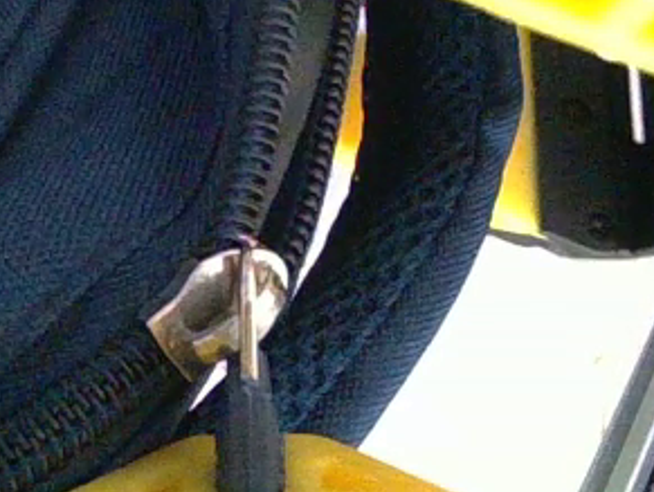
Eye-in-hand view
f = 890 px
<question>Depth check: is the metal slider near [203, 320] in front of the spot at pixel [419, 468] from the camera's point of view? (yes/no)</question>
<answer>yes</answer>
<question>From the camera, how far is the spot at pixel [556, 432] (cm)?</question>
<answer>35.8 centimeters</answer>
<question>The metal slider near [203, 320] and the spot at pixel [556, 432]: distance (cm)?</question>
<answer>29.7 centimeters</answer>
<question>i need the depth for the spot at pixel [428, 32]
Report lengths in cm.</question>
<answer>12.1 centimeters</answer>
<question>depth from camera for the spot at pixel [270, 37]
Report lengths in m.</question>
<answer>0.087 meters</answer>
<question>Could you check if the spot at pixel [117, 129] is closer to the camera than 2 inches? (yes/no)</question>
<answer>no</answer>
